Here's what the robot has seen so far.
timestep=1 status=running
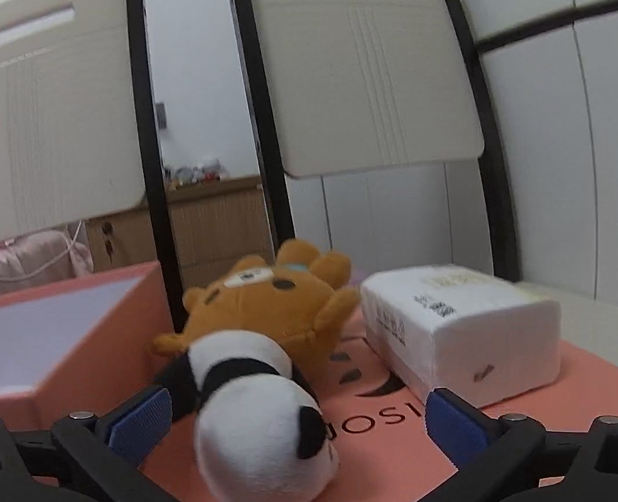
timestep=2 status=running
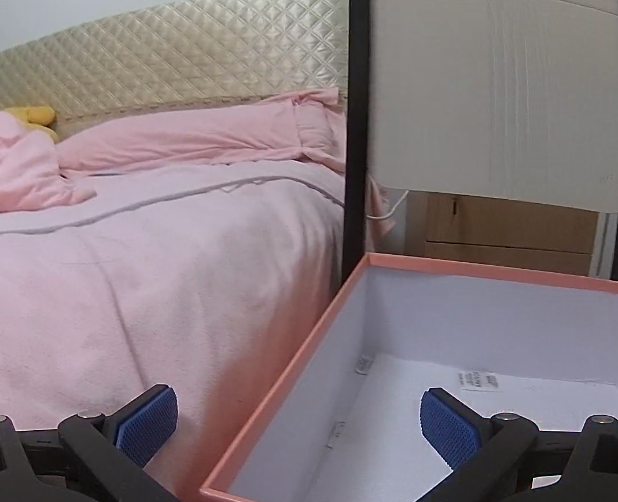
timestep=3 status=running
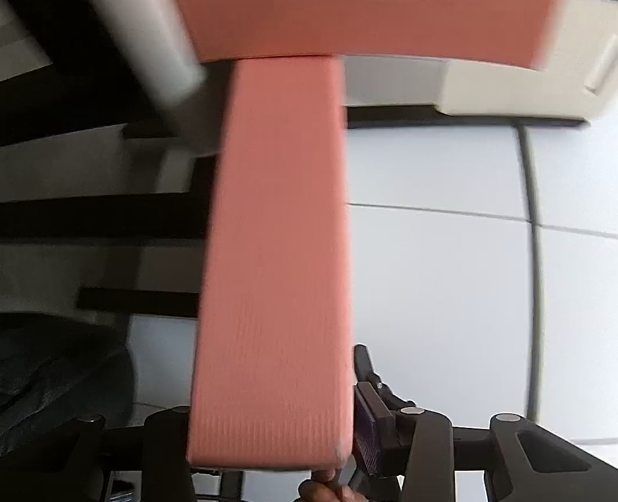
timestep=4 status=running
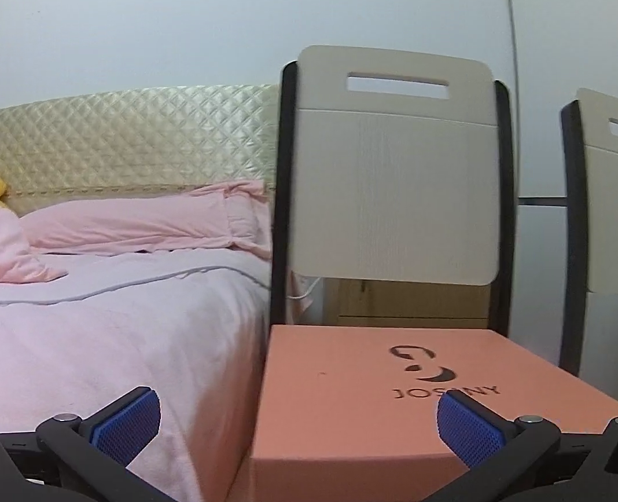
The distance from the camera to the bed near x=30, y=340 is 25.5 cm.
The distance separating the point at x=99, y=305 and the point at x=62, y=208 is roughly 72.4 cm.
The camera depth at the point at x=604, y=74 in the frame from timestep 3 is 54.0 cm.
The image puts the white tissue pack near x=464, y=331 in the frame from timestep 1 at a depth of 21.2 cm.
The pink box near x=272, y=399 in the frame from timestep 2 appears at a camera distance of 18.9 cm.
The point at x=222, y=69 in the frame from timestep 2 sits 114.5 cm from the camera.
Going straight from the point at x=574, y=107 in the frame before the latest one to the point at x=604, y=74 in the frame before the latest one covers 9.7 cm.
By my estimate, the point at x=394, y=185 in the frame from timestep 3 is 68.6 cm from the camera.
